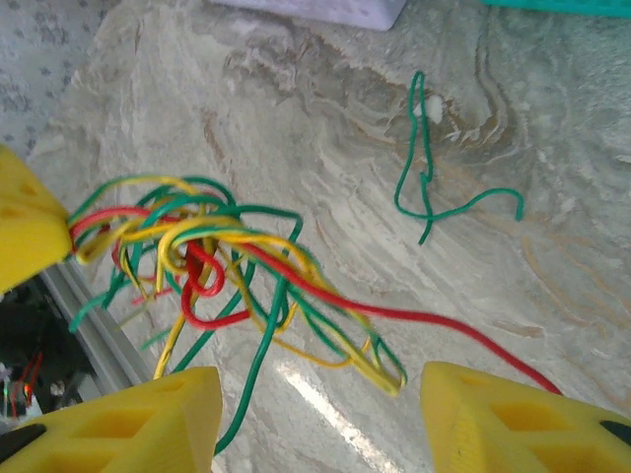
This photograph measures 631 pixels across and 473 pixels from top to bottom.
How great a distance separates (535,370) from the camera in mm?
193

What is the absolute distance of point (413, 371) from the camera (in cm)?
22.2

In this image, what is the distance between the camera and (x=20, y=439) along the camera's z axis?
6.1 centimetres

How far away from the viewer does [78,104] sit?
20.23 inches

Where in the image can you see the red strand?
(444, 319)

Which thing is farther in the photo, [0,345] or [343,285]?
[0,345]

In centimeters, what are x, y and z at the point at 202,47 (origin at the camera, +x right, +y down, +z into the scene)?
(-12.1, -20.0, 40.3)

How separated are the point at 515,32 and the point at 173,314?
1.082 feet

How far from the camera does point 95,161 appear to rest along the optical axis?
1.501 feet

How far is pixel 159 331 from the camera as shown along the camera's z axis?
0.334 metres

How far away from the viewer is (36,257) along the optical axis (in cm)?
12.4

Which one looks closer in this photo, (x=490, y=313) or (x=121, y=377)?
(x=490, y=313)

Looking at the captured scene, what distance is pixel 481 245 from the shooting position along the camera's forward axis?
0.220 metres

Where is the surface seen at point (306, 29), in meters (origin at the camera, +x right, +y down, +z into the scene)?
(-0.009, -0.181, 0.333)

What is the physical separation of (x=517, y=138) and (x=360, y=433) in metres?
0.198

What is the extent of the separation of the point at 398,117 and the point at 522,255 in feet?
0.403

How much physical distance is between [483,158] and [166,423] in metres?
0.223

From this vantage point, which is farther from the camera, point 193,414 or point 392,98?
point 392,98
